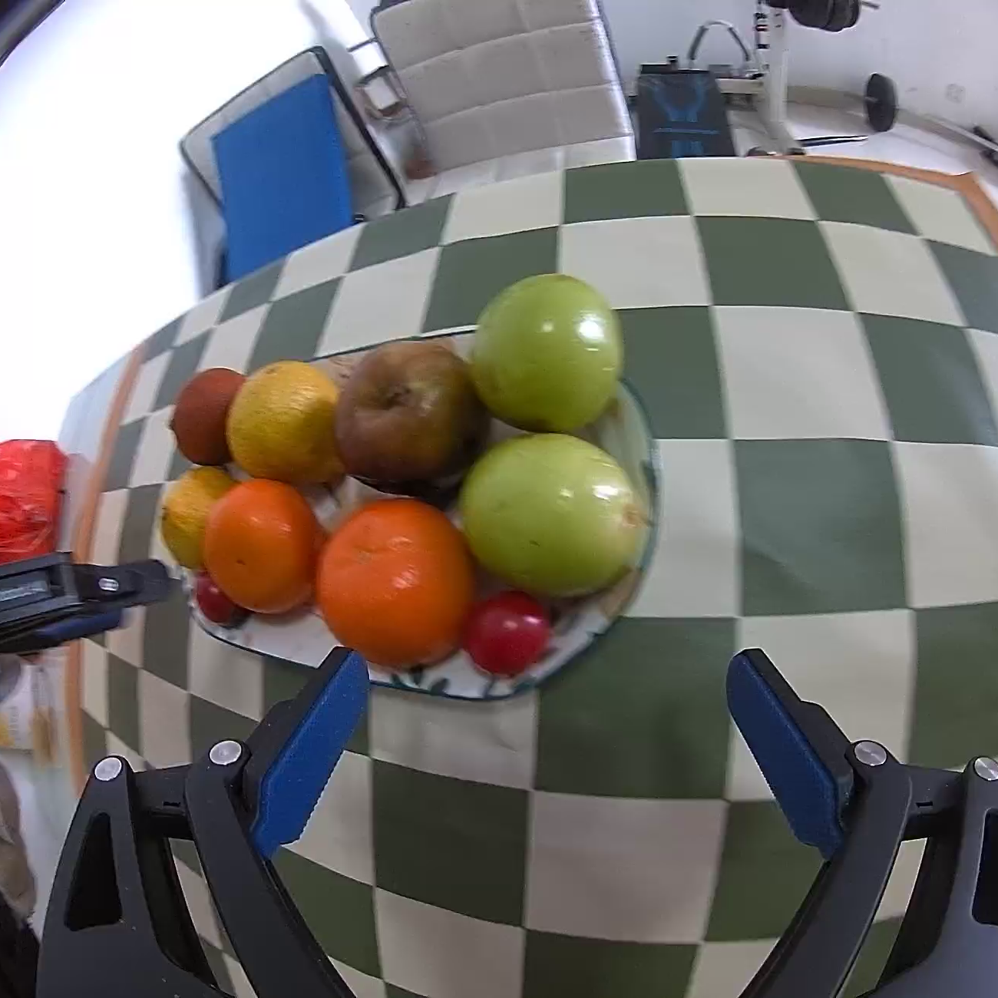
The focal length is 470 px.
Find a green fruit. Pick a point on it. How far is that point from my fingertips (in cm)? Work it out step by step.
Where the fingertips would meet: pixel (547, 651), depth ~ 12.9 cm
Green fruit: pixel (546, 348), depth ~ 14.3 cm
Ahead = object depth - fingertip depth = 14.3 - 12.9 = 1.4 cm
Right of the fingertips ~ 0.0 cm
Down from the fingertips ~ -9.1 cm
Straight-line distance = sqrt(ahead**2 + right**2 + down**2) = sqrt(1.4**2 + 0.0**2 + (-9.1)**2) = 9.2 cm
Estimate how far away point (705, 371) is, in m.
0.20
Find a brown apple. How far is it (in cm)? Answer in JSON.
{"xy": [410, 414], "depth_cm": 15.9}
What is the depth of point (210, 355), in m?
0.31
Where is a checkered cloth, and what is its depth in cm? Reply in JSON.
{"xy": [841, 368], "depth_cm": 18.4}
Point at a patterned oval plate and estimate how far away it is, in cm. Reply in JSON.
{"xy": [299, 636], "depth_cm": 19.7}
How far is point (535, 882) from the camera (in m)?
0.16
